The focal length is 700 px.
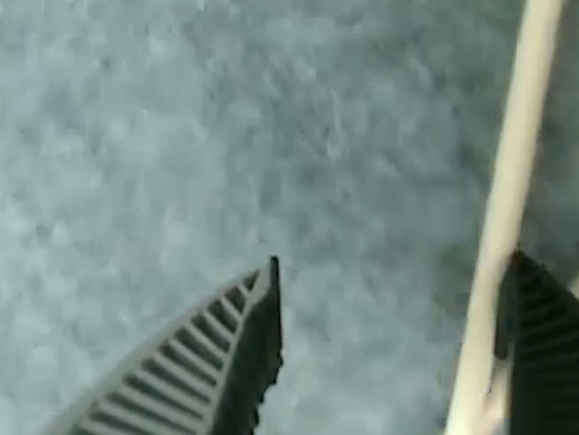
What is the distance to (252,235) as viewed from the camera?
14.9 centimetres

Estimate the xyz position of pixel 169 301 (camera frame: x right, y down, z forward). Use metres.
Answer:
(-0.026, 0.018, 0.157)

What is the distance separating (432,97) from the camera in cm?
13.4

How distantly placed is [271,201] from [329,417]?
47 millimetres

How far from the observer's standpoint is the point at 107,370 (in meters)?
0.17

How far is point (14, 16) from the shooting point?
15.7 centimetres

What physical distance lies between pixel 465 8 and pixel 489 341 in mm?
63

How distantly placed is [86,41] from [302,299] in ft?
0.24

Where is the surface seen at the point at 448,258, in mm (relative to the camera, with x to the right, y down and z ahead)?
(31, 8, 138)

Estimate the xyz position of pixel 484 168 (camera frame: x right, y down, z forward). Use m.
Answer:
(0.037, -0.009, 0.133)

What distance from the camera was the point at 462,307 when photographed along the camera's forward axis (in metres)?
0.14

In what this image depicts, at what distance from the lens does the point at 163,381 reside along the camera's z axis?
9.9cm

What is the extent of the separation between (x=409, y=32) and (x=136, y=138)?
62 mm

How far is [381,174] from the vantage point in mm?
139

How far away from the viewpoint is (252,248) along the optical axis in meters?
0.15

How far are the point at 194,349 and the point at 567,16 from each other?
0.285 ft

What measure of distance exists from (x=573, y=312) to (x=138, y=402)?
0.06m

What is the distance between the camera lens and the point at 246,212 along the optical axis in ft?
0.49
